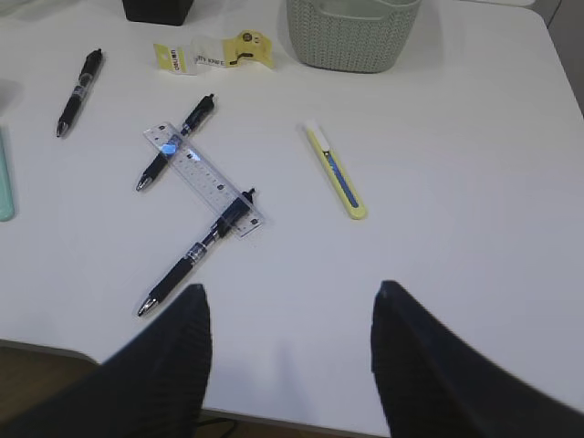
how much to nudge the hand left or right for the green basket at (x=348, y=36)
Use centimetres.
right by 7.2
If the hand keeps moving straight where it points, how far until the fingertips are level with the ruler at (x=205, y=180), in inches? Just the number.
11.2
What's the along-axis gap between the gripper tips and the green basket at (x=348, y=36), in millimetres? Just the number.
419
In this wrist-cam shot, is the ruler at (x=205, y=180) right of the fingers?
No
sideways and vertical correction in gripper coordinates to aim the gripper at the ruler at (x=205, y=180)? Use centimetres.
left by 7.1, down by 7.8
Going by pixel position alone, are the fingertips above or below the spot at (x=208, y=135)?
Below
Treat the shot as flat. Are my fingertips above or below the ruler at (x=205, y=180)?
Below
